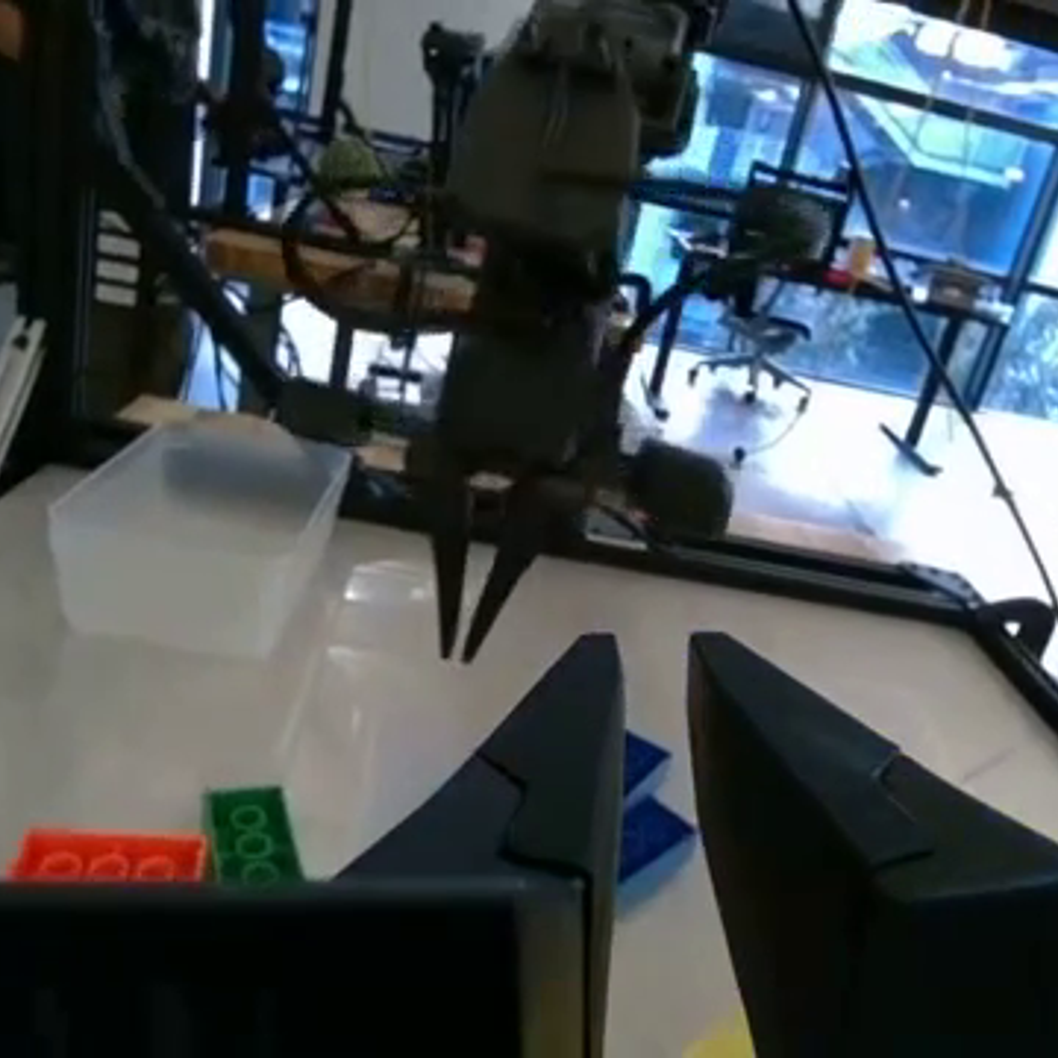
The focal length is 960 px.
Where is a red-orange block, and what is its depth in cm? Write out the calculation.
Position in the image: (63, 853)
Opposite edges: (19, 854), (204, 859)
Apparent span = sqrt((204 - 19)^2 + (859 - 854)^2) = 185 px
Real span: about 6.3 cm
Depth = focal length * real span / apparent span = 960 * 6.3 / 185 = 32.7 cm
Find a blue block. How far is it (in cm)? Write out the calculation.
Position in the image: (656, 836)
Opposite edges: (652, 892), (661, 807)
Apparent span = sqrt((661 - 652)^2 + (892 - 807)^2) = 85 px
Real span: about 3.7 cm
Depth = focal length * real span / apparent span = 960 * 3.7 / 85 = 41.8 cm
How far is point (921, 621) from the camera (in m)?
0.774
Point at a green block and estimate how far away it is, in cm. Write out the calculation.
Position in the image: (245, 812)
Opposite edges: (212, 844), (290, 829)
Apparent span = sqrt((290 - 212)^2 + (844 - 829)^2) = 79 px
Real span: about 2.9 cm
Depth = focal length * real span / apparent span = 960 * 2.9 / 79 = 35.2 cm
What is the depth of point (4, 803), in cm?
39.2
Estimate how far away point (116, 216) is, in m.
0.656
